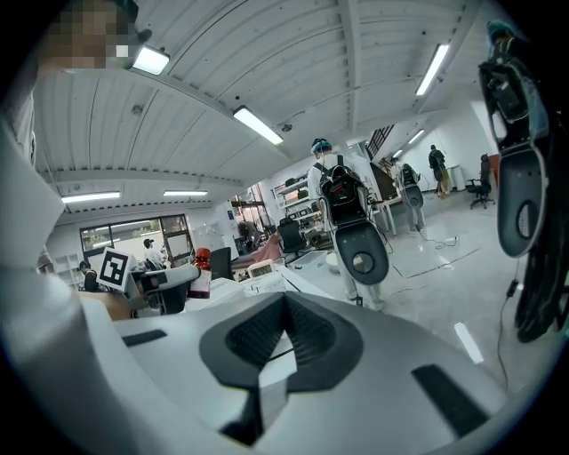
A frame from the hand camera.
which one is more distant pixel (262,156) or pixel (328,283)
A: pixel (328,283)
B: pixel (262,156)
B

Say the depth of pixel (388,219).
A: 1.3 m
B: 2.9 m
B

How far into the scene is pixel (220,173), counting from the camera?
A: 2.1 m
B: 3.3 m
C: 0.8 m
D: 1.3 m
B

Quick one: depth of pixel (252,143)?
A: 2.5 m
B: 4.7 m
A

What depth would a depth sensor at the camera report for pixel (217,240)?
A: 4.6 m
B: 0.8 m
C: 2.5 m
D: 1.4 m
A

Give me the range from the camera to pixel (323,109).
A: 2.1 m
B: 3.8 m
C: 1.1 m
A

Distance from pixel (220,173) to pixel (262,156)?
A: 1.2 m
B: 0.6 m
A

